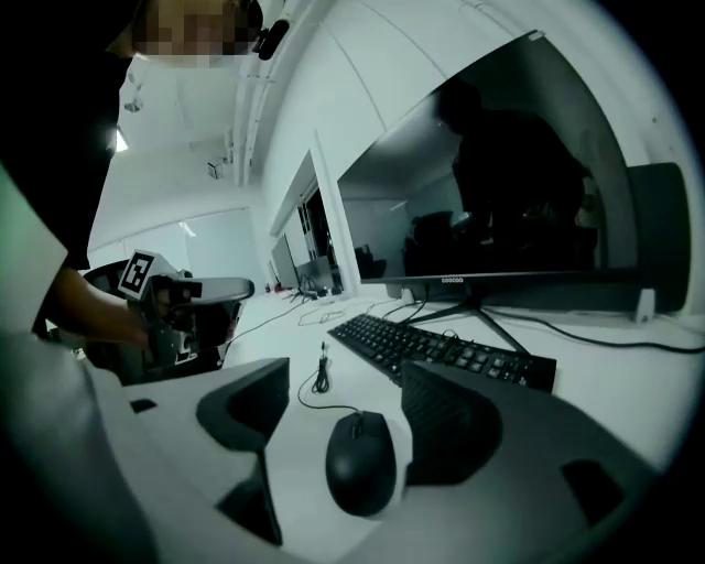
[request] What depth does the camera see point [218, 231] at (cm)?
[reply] About 227.5 centimeters.
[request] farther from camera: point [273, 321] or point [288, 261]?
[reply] Point [288, 261].
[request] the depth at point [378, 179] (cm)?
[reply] About 37.0 centimeters.
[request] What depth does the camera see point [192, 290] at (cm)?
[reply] About 15.4 centimeters.
